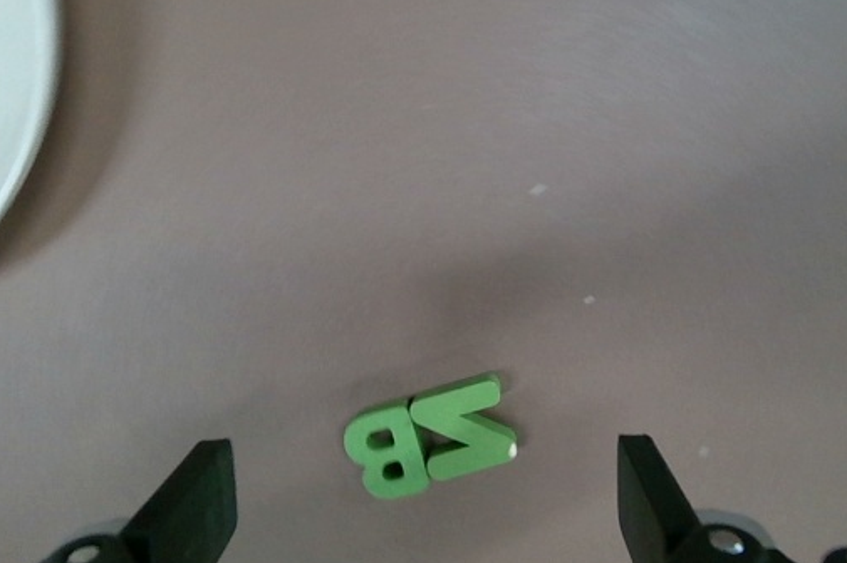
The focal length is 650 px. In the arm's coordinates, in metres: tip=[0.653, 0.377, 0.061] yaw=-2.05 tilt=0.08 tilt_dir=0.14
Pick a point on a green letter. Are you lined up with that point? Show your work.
Green letter: at (485, 444)
Where the gripper would land: (444, 373)
Error right in the image ≈ 0.014 m
Error up in the image ≈ -0.022 m
Image right, in the arm's axes = (cos(yaw), sin(yaw)) = (cos(-2.05), sin(-2.05)) = (-0.461, -0.887)
Image up, in the arm's axes = (-sin(yaw), cos(yaw)) = (0.887, -0.461)
Move = error right · image right + error up · image up = 0.014 · (-0.461, -0.887) + (-0.022) · (0.887, -0.461) = (-0.026, -0.002) m
New position = tip + move = (0.653, 0.377) + (-0.026, -0.002) = (0.627, 0.375) m
Distance to move = √((-0.026)² + (-0.002)²) = 0.026 m
Lined up (within 0.02 m)? 0.026 ≥ 0.02, so no
